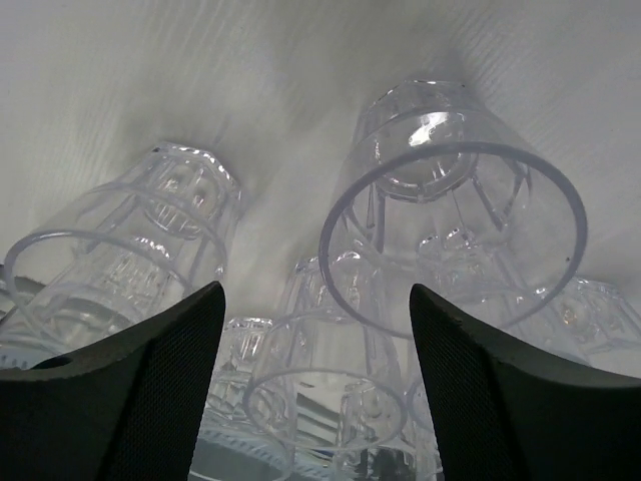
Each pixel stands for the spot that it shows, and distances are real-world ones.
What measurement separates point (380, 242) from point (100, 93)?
0.17 m

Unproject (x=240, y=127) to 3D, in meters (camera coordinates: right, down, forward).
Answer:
(-0.041, -0.057, 0.198)

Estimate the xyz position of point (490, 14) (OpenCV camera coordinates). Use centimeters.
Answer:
(6.8, -9.2, 15.8)

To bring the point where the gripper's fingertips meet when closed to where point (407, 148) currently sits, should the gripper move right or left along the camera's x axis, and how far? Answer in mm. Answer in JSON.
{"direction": "right", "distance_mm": 27}

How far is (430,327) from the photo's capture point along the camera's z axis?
119 mm

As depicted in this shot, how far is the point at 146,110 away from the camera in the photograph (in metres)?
0.20

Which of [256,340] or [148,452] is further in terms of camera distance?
[256,340]

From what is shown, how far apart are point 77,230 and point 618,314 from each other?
1.008 feet

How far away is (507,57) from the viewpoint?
167 mm

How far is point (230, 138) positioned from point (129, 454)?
0.515 feet

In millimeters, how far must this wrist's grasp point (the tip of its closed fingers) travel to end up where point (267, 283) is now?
123

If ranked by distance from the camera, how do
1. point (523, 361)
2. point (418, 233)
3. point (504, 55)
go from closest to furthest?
point (523, 361), point (504, 55), point (418, 233)

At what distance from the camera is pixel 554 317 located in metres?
0.26

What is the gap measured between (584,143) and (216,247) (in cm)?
20.3

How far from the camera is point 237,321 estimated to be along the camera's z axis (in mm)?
294

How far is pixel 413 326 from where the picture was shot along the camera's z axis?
0.465ft

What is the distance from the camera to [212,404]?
378 millimetres

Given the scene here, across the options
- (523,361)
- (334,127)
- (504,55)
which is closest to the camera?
(523,361)

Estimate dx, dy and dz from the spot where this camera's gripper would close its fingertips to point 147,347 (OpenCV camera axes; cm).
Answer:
(-3.5, 0.5, -6.5)

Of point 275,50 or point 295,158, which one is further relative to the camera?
point 295,158

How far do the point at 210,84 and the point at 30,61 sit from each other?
87 millimetres

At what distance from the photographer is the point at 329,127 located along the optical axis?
194 millimetres

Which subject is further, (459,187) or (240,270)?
(240,270)

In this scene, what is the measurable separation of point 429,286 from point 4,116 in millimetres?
259

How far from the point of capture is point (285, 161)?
0.681ft

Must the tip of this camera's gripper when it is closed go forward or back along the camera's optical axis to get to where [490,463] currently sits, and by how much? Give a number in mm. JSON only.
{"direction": "back", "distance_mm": 71}

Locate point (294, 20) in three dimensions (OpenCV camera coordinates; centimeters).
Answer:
(-1.1, -9.3, 16.5)
